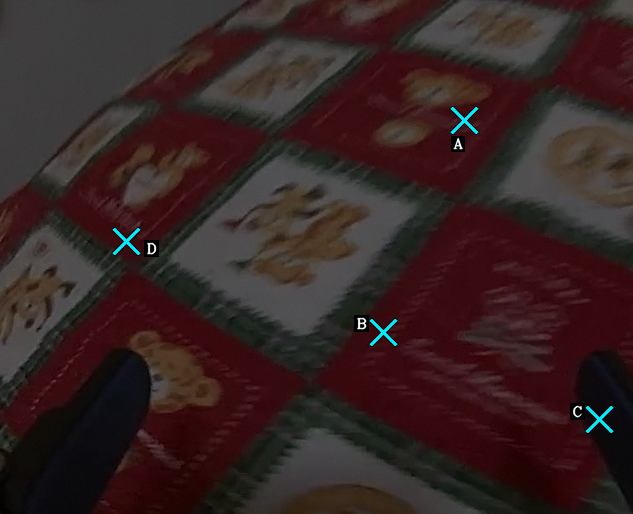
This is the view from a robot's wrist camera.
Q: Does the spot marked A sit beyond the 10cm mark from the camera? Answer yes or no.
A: yes
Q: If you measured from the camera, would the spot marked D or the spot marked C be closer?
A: spot marked C
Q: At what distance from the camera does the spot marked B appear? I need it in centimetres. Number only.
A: 17.5
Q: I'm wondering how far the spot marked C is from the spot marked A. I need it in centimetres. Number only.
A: 17.0
